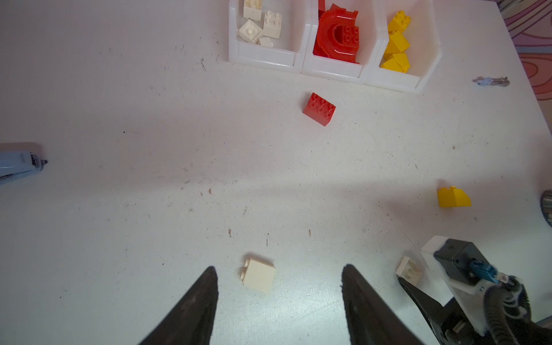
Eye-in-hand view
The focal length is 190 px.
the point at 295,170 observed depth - 31.8 cm
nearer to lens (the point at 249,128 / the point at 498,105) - the point at 249,128
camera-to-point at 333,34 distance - 33.7 cm
